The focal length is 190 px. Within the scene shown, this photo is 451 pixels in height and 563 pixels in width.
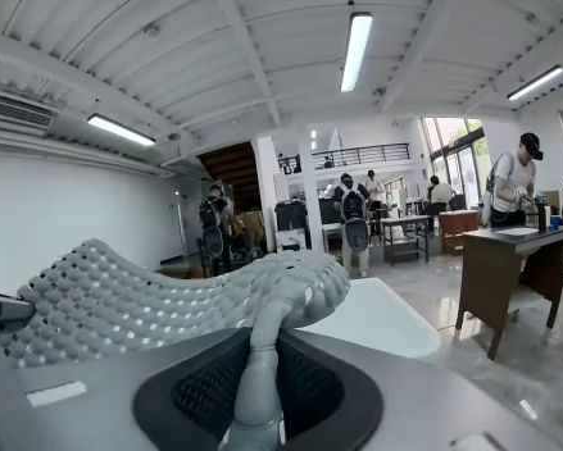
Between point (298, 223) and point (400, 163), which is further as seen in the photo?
point (400, 163)

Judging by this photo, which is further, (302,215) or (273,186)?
(273,186)

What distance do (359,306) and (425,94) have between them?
367.5 centimetres

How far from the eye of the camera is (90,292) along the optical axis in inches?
9.18

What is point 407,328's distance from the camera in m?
0.58

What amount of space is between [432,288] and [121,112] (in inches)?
175.02

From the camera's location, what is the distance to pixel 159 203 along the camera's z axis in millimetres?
3931

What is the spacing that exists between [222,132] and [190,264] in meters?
2.68

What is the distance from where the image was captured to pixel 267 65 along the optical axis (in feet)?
6.07

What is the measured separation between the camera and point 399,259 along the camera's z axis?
2.92 m

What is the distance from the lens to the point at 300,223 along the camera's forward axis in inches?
132.31

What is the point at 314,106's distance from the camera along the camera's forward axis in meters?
2.94

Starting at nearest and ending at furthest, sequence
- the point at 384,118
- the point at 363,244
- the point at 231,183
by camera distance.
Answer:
the point at 363,244 → the point at 384,118 → the point at 231,183

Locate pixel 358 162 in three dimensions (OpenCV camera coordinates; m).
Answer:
(1.996, -1.630, 4.736)

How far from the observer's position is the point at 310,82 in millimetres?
2276

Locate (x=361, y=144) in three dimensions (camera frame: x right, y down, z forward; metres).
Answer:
(2.082, -2.104, 4.675)

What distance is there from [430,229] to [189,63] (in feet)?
15.17

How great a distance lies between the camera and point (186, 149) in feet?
10.87

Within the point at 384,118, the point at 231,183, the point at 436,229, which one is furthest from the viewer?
the point at 231,183

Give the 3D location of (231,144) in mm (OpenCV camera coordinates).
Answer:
(-905, -1510, 3335)

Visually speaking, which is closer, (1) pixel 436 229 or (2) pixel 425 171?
(1) pixel 436 229

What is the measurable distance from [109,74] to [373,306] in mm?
2942

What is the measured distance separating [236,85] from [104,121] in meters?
1.66
